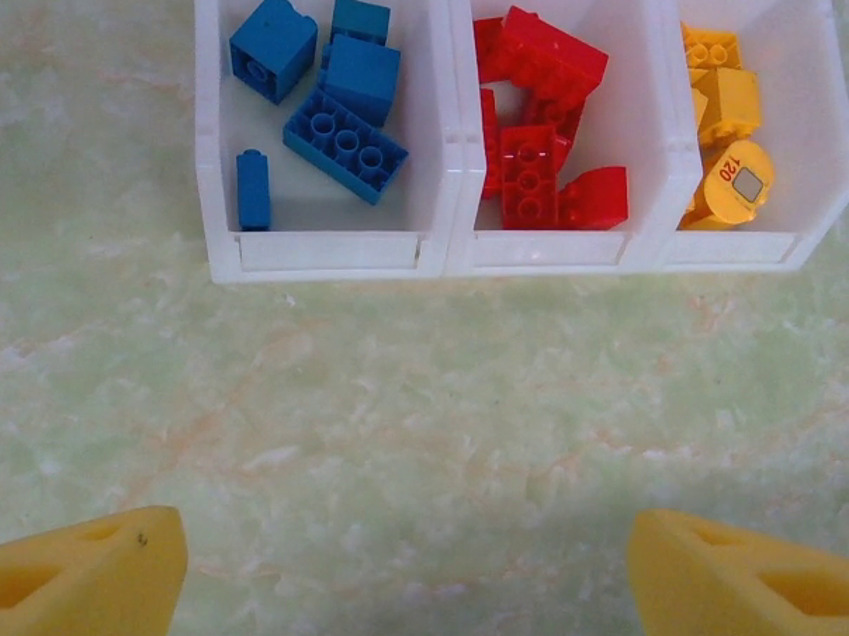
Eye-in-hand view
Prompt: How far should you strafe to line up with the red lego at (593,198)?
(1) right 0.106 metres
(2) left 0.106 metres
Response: (1) right 0.106 metres

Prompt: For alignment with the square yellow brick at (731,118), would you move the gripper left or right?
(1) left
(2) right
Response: (2) right

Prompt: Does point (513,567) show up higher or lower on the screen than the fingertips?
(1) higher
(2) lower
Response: (2) lower

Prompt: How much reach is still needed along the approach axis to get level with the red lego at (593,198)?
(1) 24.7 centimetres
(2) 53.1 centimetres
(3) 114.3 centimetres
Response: (1) 24.7 centimetres

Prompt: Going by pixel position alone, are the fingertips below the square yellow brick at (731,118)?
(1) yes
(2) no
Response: (1) yes

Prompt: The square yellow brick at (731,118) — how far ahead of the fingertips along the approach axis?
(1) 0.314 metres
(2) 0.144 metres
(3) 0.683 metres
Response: (1) 0.314 metres

